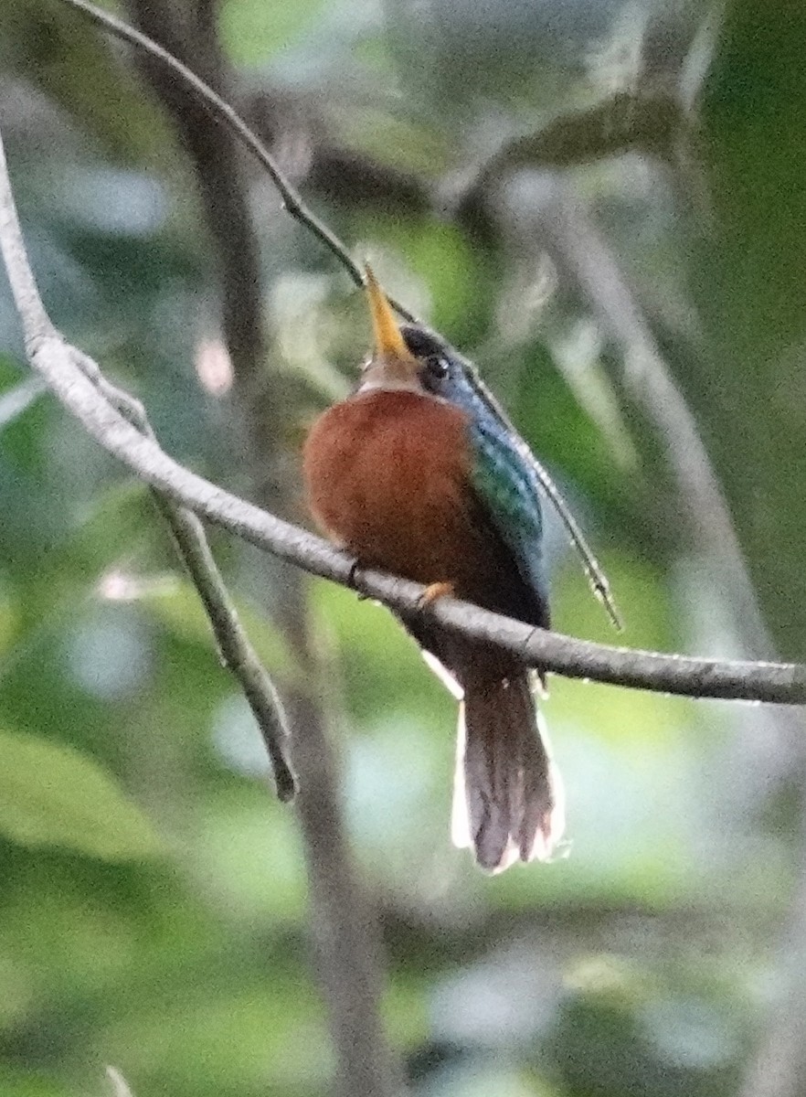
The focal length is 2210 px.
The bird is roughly 0.055 meters across.
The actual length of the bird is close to 0.185 meters.
